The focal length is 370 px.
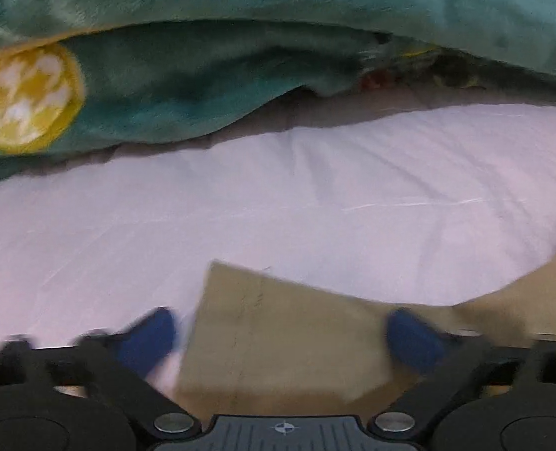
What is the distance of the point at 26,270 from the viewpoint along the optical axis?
0.564 ft

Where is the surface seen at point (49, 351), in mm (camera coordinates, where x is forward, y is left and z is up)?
(82, 61, -33)

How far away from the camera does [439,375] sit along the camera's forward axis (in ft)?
0.244

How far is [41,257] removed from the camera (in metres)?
0.180

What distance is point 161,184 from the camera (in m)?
0.223

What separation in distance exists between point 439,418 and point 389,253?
0.119 meters

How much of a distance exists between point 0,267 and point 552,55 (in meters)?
0.476

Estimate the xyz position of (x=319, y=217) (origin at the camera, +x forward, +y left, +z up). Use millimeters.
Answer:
(197, -22, 4)

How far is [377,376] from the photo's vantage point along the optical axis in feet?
0.413

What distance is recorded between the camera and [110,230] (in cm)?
19.4

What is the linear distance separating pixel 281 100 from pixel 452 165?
14.9 centimetres

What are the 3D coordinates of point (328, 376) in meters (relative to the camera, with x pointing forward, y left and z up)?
(0.128, -0.018, -0.055)

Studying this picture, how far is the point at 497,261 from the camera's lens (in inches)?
6.63

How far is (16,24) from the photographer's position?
14.3 centimetres

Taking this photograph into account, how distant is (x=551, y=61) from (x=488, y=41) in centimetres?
10.8

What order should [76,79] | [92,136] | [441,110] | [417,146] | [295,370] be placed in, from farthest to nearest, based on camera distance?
[441,110], [417,146], [92,136], [76,79], [295,370]

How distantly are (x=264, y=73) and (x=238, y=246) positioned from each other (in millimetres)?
121

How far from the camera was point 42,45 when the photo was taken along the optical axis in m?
0.170

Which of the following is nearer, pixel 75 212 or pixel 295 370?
pixel 295 370

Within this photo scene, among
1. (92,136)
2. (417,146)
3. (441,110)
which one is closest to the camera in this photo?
(92,136)

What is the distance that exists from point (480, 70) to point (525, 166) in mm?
156

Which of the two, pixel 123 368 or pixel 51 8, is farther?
pixel 51 8
